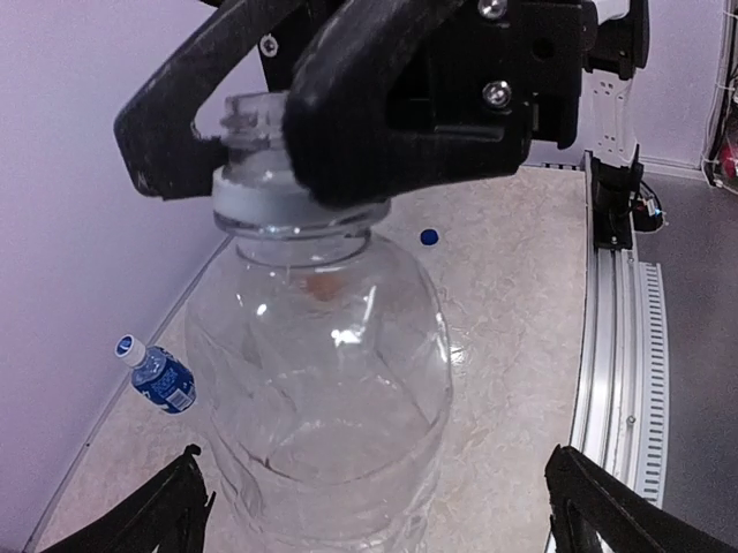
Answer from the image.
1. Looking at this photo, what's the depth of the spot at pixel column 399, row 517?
16.0 inches.
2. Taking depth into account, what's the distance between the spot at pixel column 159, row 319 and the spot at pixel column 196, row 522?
29.8 inches.
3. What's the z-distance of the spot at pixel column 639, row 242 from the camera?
23.1 inches.
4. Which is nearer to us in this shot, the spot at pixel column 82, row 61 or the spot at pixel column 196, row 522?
The spot at pixel column 196, row 522.
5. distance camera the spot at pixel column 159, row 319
29.1 inches.
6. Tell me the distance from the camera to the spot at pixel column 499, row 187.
30.3 inches.
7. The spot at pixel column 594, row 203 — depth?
26.0 inches.
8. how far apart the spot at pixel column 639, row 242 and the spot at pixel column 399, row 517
22.4 inches.
